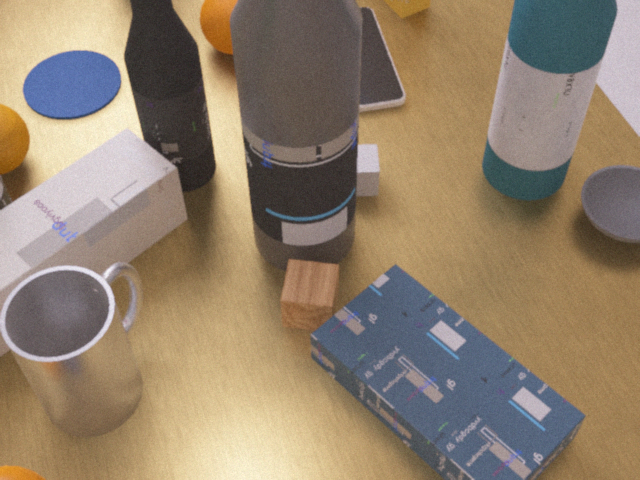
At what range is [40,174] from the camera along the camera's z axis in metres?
0.825

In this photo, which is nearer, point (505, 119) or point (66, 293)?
point (66, 293)

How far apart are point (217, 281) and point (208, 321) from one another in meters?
0.039

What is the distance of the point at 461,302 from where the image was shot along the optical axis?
736 mm

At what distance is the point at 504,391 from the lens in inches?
25.41

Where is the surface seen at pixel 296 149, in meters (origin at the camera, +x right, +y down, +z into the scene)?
(-0.017, -0.064, 0.632)

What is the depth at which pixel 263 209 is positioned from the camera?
0.705 m

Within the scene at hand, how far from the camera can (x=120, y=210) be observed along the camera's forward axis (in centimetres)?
71.4

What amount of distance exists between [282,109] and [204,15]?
32.3 centimetres

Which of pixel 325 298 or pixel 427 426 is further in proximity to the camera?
pixel 325 298

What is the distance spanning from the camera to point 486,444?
2.038 ft

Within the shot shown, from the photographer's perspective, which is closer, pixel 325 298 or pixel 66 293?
pixel 66 293

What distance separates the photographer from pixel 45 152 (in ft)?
2.760

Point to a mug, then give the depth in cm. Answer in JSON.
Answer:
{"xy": [65, 325], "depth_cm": 67.1}

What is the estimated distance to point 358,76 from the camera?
0.619 m

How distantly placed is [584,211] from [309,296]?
0.270m

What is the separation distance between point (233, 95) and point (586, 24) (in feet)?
1.197

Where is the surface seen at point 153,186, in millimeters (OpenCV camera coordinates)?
(-135, -43, 728)

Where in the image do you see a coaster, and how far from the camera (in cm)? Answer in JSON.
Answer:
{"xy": [72, 84], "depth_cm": 89.0}
